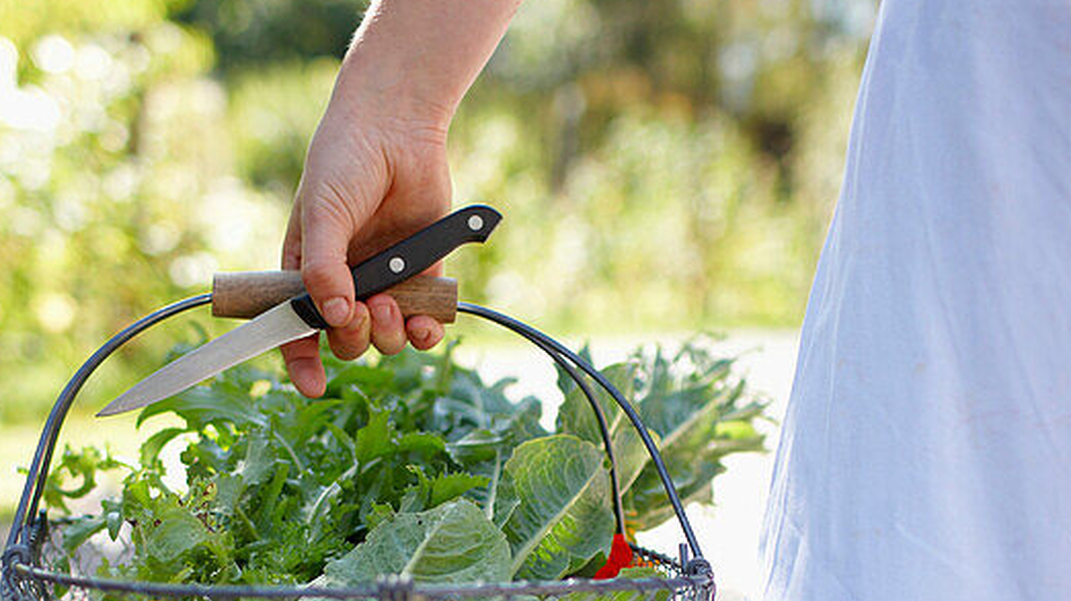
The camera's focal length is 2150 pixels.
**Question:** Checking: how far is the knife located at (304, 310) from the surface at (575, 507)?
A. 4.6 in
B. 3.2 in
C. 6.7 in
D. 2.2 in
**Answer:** C

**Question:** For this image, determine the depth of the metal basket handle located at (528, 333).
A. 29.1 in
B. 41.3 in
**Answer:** B

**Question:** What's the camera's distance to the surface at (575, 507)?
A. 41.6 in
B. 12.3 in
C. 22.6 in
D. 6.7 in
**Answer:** A

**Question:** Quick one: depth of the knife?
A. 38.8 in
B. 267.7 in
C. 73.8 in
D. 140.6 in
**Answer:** A

